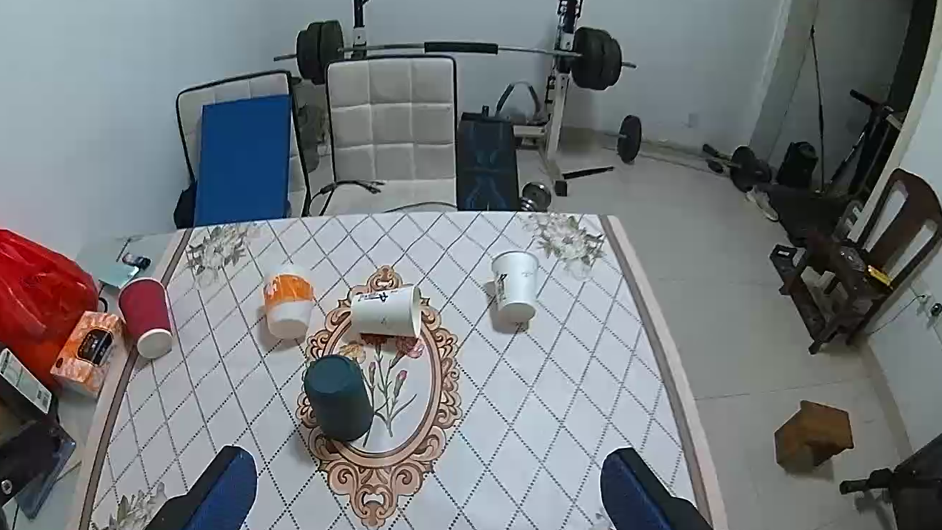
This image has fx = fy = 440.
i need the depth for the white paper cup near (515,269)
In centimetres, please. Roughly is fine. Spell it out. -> Sixty-three centimetres.
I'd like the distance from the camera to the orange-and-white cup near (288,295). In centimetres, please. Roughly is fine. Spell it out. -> Sixty centimetres.
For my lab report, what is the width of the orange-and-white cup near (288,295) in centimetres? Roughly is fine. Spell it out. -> Seven centimetres.
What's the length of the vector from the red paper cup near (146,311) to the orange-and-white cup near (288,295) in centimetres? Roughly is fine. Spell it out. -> Twenty-four centimetres.
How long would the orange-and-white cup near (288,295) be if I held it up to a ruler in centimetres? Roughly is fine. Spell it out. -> Eleven centimetres.
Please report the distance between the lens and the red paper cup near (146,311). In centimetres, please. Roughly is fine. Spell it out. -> Fifty-nine centimetres.
